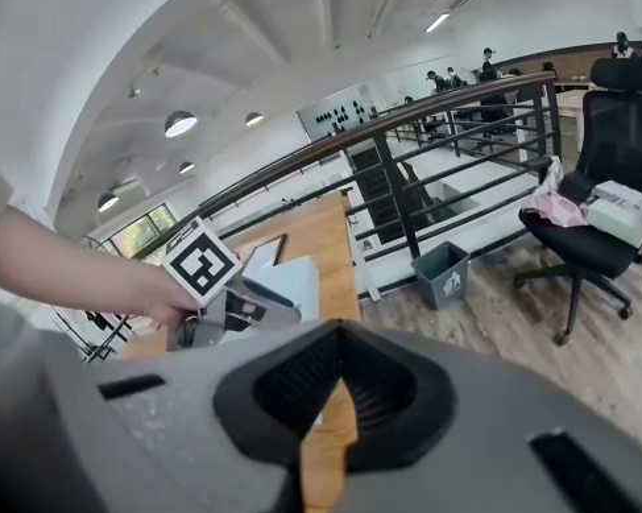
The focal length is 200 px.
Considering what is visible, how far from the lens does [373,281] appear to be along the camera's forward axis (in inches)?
49.78

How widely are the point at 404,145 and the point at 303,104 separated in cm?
346.9

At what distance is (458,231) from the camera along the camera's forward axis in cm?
121.6

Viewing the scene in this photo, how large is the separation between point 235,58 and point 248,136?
9.039ft

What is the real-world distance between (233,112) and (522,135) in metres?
6.91

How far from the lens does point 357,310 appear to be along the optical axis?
0.35m

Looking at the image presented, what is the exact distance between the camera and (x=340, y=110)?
5.86m

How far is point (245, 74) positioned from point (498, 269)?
6471 mm

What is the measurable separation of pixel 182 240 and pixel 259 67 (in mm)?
6282

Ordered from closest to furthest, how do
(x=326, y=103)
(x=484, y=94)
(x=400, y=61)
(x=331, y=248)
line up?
(x=331, y=248) → (x=484, y=94) → (x=400, y=61) → (x=326, y=103)

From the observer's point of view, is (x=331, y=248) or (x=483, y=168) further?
(x=483, y=168)

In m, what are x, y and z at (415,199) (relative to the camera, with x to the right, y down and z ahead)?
(2.126, -1.241, 4.014)

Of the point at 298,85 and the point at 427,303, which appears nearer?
the point at 427,303

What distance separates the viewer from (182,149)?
5.28 metres

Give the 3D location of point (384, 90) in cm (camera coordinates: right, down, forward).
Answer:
(190.1, -519.6, 473.1)

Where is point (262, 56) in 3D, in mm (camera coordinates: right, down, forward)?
(-1588, -4745, 3342)

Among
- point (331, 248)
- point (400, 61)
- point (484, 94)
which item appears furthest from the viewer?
point (400, 61)

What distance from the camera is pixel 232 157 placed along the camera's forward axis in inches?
234.00

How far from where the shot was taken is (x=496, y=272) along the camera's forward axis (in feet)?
3.02

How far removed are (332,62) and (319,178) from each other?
12.057ft

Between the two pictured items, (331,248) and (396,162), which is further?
(396,162)

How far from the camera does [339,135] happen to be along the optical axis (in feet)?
2.84

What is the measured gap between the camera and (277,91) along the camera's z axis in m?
4.70
